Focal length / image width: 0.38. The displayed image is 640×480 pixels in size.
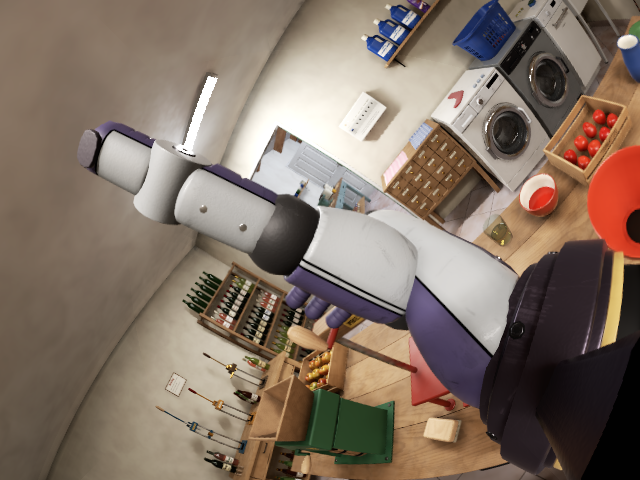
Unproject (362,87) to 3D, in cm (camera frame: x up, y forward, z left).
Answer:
(135.3, 184.9, -37.7)

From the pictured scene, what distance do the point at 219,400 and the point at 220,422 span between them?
35.6 centimetres

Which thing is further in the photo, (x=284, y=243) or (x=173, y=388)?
(x=173, y=388)

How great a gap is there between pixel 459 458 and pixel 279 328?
3.022 meters

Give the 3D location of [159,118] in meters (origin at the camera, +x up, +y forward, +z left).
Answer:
(0.698, 1.066, 0.922)

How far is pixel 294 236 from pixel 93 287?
75.14 inches

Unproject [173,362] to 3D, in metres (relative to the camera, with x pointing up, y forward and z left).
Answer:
(-1.320, 2.065, 1.579)

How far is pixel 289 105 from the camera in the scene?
6.702ft

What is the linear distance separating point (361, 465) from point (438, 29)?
9.396ft

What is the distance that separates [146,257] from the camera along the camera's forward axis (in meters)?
1.856

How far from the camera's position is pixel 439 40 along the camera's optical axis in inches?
56.81

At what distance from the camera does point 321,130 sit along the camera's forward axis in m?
2.142

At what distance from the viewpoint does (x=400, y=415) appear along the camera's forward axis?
59.7cm

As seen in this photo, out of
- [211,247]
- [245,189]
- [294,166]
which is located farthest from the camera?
[294,166]

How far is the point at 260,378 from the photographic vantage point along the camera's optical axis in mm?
2500

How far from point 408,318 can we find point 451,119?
1.851 m

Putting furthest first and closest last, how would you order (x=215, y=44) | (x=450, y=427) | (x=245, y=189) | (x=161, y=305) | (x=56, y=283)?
(x=161, y=305), (x=215, y=44), (x=56, y=283), (x=450, y=427), (x=245, y=189)

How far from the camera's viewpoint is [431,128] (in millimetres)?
1642

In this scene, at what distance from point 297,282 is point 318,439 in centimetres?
65.8

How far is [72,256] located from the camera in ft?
2.733

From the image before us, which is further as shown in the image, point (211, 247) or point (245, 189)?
point (211, 247)

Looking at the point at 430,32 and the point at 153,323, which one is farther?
the point at 153,323

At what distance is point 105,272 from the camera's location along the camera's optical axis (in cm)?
124.2
